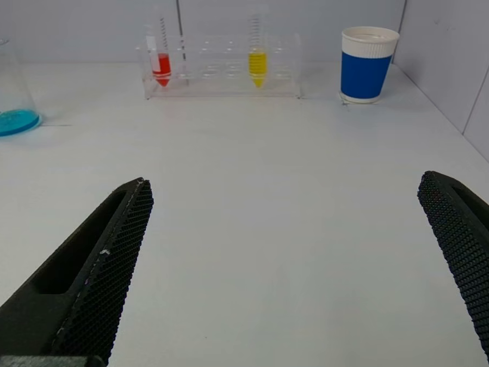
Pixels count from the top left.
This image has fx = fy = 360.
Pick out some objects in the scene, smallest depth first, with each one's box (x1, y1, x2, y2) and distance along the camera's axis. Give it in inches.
blue paper cup: [341, 27, 400, 103]; 18.4 in
plastic test tube: [147, 8, 171, 87]; 20.1 in
plastic test tube: [248, 8, 268, 88]; 20.5 in
clear test tube rack: [138, 34, 301, 99]; 24.4 in

